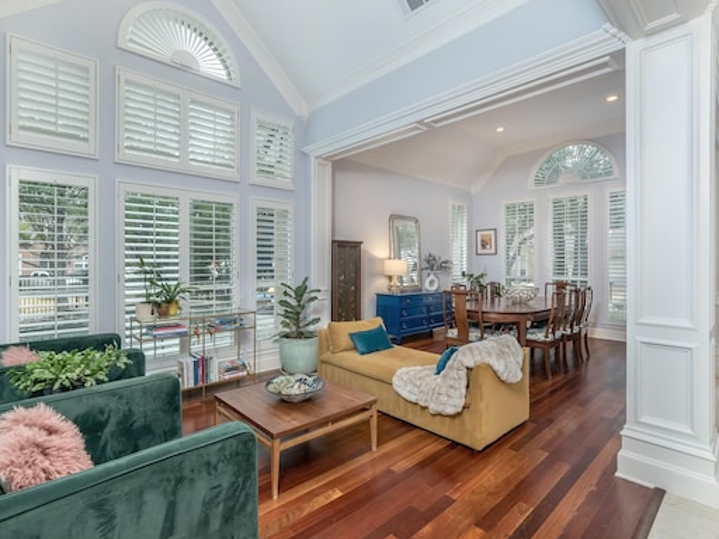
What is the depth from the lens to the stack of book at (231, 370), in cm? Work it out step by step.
Opposite edges: (217, 370), (247, 365)
Real size parallel to the image plane ≈ 33.7 cm
Size in the image = √((247 - 217)² + (370 - 365)²) = 30 px
Focal length ≈ 380 px
Depth = focal length · real size / size in the image = 380 · 33.7 / 30 = 426.9 cm
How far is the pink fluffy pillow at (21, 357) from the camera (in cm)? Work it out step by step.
Opposite edges: (0, 359), (37, 353)
Real size parallel to the image plane ≈ 21.4 cm
Size in the image = √((37 - 0)² + (359 - 353)²) = 37 px
Depth = focal length · real size / size in the image = 380 · 21.4 / 37 = 219.8 cm
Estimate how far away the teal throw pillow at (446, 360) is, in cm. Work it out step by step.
Opposite edges: (454, 346), (435, 374)
Real size parallel to the image plane ≈ 25.5 cm
Size in the image = √((454 - 435)² + (374 - 346)²) = 34 px
Depth = focal length · real size / size in the image = 380 · 25.5 / 34 = 285.0 cm
